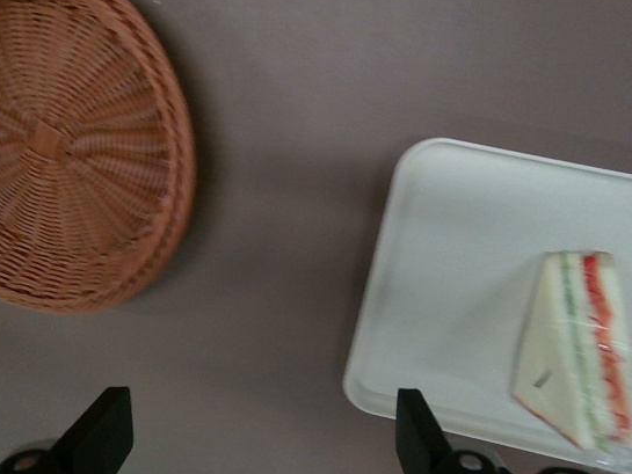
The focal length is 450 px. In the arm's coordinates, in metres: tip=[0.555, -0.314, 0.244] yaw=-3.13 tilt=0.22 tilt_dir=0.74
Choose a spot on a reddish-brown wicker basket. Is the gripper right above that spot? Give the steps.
Reddish-brown wicker basket: at (62, 155)
Spot straight below the gripper: (330, 225)
Offset right in the image ≈ -0.233 m
Offset up in the image ≈ 0.061 m
Image right, in the arm's axes = (cos(yaw), sin(yaw)) = (cos(-3.13), sin(-3.13)) = (-1.000, -0.012)
Image up, in the arm's axes = (-sin(yaw), cos(yaw)) = (0.012, -1.000)
Move = offset right × image right + offset up × image up = -0.233 × (-1.000, -0.012) + 0.061 × (0.012, -1.000) = (0.234, -0.058) m
Target = tip + move = (0.555, -0.314) + (0.234, -0.058) = (0.789, -0.372) m
Length of the move = √(0.234² + (-0.058)²) = 0.241 m
Lined up (within 0.02 m)? 0.241 ≥ 0.02, so no
